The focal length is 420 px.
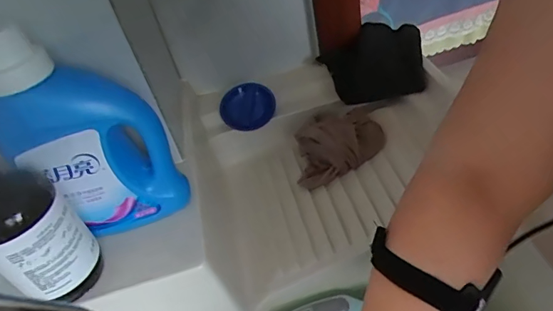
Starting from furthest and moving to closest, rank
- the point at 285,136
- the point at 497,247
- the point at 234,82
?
the point at 234,82
the point at 285,136
the point at 497,247

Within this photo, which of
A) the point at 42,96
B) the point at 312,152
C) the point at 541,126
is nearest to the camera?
the point at 541,126

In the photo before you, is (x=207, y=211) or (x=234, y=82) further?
(x=234, y=82)

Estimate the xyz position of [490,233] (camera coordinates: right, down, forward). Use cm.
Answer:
(15.6, 5.7, 30.9)

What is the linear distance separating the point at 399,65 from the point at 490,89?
1.255 ft

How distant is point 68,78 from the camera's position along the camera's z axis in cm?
37.4

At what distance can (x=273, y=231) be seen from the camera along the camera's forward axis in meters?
0.690

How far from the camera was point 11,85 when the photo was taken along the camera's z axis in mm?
349

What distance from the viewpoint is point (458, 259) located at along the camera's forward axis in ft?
1.042

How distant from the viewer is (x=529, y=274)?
404 mm

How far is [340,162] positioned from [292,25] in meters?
0.592

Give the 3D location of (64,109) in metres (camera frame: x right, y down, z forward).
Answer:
(-0.182, -0.039, 0.363)

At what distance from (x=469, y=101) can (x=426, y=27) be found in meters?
1.669

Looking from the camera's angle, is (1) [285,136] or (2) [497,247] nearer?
(2) [497,247]

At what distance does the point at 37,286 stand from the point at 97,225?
0.087 metres

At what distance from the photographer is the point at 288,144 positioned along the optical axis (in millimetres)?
662

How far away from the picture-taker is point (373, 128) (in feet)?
1.923

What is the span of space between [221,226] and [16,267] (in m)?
0.358

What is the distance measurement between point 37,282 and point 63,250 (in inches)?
1.32

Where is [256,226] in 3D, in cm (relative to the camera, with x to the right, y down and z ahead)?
(-3.3, 11.5, 68.9)

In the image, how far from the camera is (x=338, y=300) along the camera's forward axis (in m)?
0.486

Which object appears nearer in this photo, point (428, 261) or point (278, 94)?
point (428, 261)

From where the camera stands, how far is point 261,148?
661 mm
